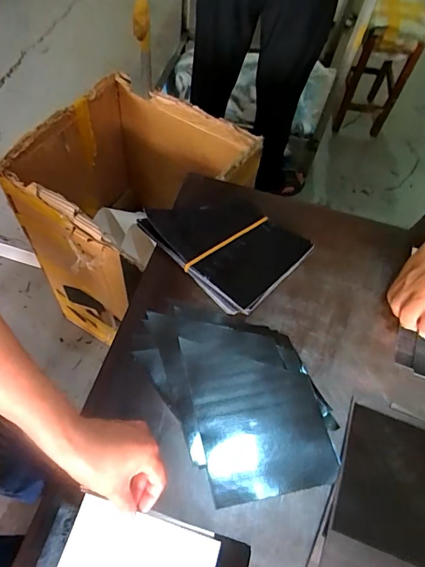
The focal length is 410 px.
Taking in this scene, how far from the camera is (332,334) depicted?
54.1cm

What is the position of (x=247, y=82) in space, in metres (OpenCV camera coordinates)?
(0.133, -0.816, 1.751)

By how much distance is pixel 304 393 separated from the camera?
490 millimetres

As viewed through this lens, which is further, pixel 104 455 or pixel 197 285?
pixel 197 285

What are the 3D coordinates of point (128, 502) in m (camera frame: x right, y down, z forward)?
(-0.082, 0.213, 0.374)

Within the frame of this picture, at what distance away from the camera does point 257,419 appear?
1.510ft

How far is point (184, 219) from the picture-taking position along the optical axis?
0.592 m

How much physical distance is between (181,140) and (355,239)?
606mm

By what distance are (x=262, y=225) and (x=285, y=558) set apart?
41.0cm

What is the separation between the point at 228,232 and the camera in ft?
1.962

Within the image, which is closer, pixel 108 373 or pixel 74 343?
pixel 108 373

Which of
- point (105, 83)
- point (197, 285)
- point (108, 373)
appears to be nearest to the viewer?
point (108, 373)

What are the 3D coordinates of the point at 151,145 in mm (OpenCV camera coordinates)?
(-172, -373, 1130)

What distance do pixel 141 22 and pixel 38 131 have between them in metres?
0.742

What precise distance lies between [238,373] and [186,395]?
0.226ft

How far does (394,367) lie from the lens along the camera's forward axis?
1.728 ft

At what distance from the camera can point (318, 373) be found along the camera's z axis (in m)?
0.510

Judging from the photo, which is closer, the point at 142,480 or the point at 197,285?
the point at 142,480

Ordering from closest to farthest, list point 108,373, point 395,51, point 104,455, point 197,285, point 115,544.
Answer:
point 104,455, point 115,544, point 108,373, point 197,285, point 395,51

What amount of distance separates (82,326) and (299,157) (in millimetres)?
1104

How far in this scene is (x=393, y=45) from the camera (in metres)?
1.665

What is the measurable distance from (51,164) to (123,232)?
343mm

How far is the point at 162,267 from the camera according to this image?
22.65 inches
